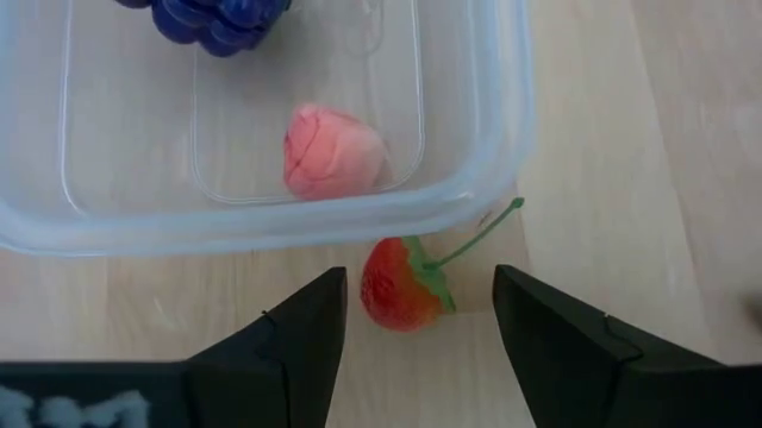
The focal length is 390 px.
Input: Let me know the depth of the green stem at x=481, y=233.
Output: roughly 5 inches
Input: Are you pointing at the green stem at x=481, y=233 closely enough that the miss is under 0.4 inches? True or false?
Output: false
